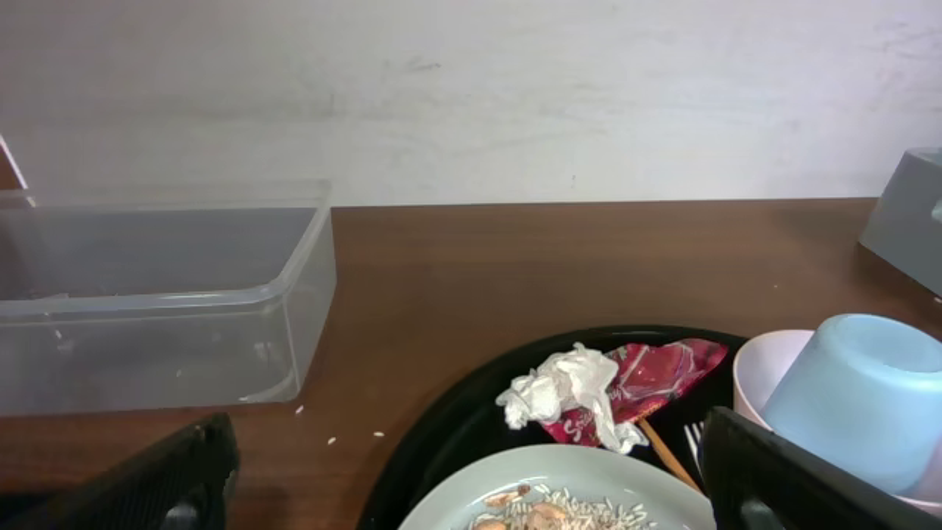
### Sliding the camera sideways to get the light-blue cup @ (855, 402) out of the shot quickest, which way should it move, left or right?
left

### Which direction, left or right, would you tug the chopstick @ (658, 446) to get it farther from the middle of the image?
right

